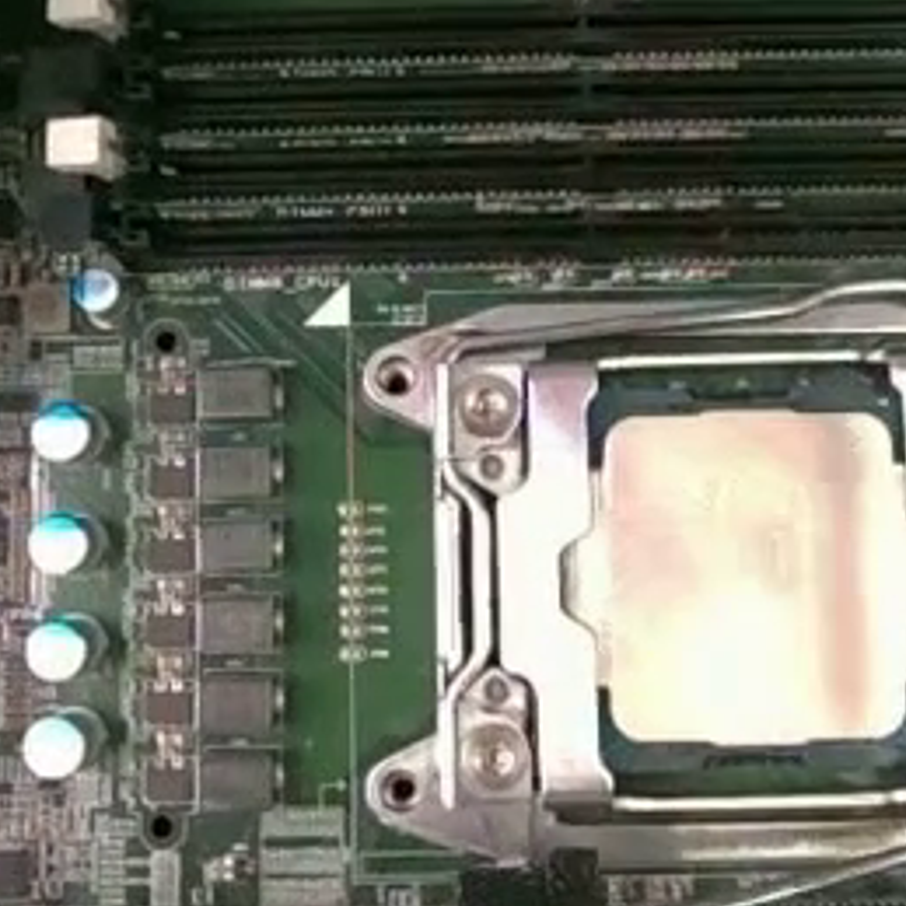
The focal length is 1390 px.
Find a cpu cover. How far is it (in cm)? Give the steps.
Position in the image: (494, 585)
Opposite edges: (716, 306), (751, 858)
Size in the image = sqrt((751 - 716)**2 + (858 - 306)**2) = 553 px
Physical size ~ 7.4 cm
Depth = focal length * physical size / size in the image = 1390 * 7.4 / 553 = 18.6 cm
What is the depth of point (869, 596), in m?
0.18
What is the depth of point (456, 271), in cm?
19.6
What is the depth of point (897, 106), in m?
0.20
